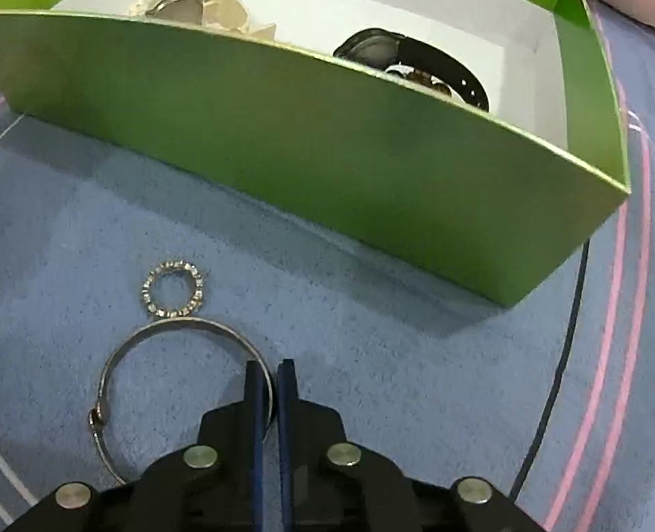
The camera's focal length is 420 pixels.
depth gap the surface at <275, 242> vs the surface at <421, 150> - 4.6 cm
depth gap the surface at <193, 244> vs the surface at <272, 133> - 2.4 cm
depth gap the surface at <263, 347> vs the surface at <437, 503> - 6.2 cm
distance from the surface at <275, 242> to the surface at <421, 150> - 6.8 cm
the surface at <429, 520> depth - 6.7 cm
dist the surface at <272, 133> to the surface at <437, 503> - 11.1 cm
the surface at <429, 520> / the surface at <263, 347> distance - 8.2 cm
